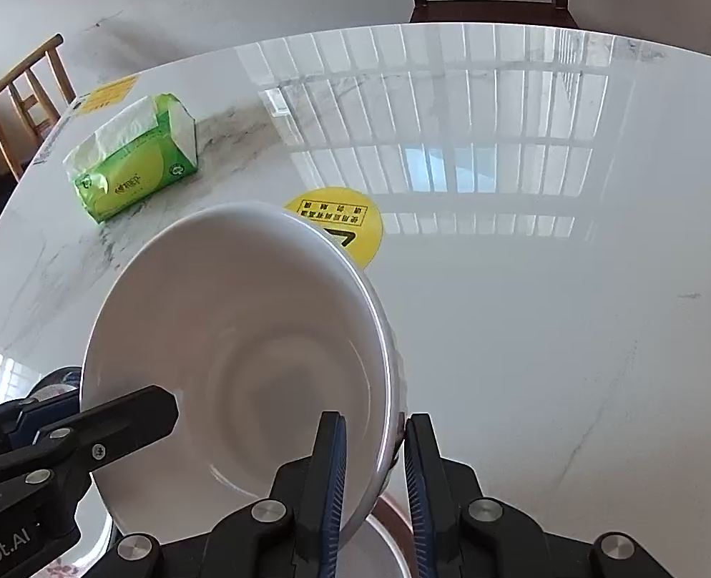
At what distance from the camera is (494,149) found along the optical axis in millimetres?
347

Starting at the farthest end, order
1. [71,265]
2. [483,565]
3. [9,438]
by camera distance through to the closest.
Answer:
[71,265] → [9,438] → [483,565]

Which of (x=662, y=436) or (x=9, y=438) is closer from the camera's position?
(x=9, y=438)

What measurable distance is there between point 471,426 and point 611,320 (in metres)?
0.119

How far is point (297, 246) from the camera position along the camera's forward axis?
13.6 centimetres

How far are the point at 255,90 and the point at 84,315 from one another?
0.312 metres

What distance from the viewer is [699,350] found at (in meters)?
0.230

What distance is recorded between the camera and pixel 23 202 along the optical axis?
53.6 cm

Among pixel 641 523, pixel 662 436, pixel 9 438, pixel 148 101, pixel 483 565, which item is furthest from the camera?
pixel 148 101

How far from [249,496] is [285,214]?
0.104m

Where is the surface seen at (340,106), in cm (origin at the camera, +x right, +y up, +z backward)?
(-1.6, 18.5, -41.8)

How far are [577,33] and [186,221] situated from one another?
19.62 inches

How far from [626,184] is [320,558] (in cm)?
35.2

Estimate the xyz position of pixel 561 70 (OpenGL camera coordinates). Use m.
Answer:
(0.209, 0.229, -0.379)

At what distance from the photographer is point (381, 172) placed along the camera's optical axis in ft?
1.189

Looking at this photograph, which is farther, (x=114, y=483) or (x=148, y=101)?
(x=148, y=101)

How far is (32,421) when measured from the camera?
119mm

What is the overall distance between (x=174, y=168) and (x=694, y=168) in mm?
490

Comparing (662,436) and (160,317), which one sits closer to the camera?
(160,317)

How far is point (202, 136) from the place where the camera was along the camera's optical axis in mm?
455

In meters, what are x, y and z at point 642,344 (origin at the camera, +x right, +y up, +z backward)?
(0.189, -0.034, -0.245)

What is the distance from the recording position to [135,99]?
55.8cm

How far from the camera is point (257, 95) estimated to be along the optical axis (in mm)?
465
